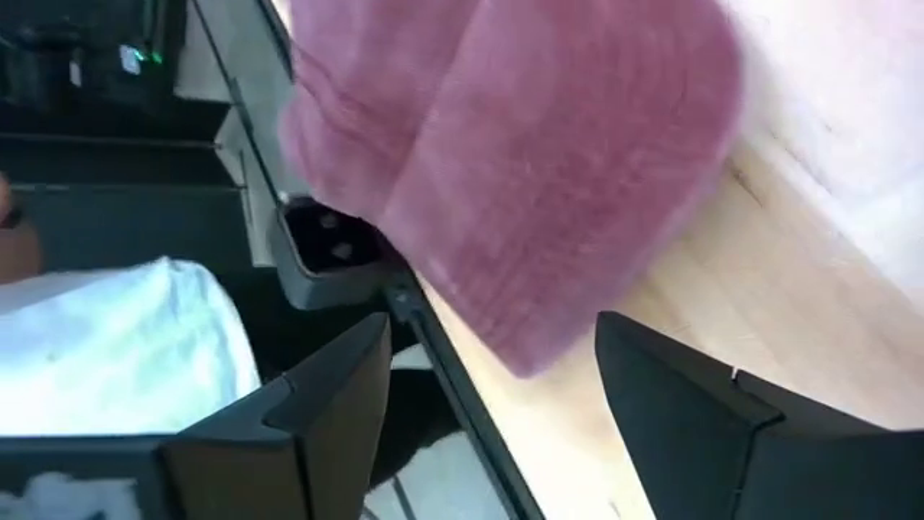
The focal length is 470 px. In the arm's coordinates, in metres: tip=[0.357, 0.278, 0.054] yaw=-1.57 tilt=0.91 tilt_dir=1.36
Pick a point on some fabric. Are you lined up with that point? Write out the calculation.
Fabric: pixel (506, 124)
Going straight down, the gripper lands at: (596, 309)
Error right in the picture ≈ -0.018 m
Error up in the picture ≈ 0.050 m
Picture right, in the arm's axes = (cos(yaw), sin(yaw)) = (cos(-1.57), sin(-1.57)) = (0.001, -1.000)
Picture up, in the arm's axes = (-sin(yaw), cos(yaw)) = (1.000, 0.001)
Move = error right × picture right + error up × picture up = -0.018 × (0.001, -1.000) + 0.050 × (1.000, 0.001) = (0.050, 0.018) m
New position = tip + move = (0.357, 0.278) + (0.050, 0.018) = (0.407, 0.296) m
Distance to move = √(0.050² + 0.018²) = 0.053 m
Lined up (within 0.02 m)? 0.053 ≥ 0.02, so no
